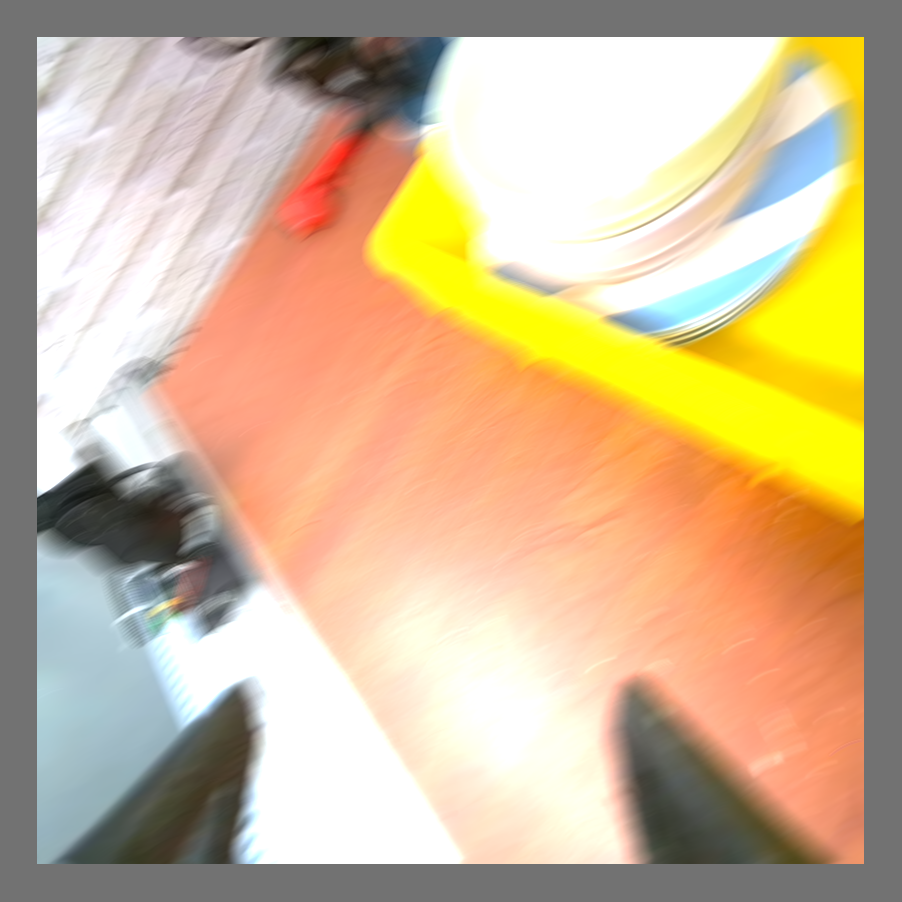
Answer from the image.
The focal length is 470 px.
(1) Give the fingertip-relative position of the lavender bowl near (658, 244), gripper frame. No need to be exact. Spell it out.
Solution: eleven centimetres right, seven centimetres up and seventeen centimetres forward
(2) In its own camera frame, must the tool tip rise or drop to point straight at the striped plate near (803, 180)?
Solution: up
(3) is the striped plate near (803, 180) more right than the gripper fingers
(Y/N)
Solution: Y
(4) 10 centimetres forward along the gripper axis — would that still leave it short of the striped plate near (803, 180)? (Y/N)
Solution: Y
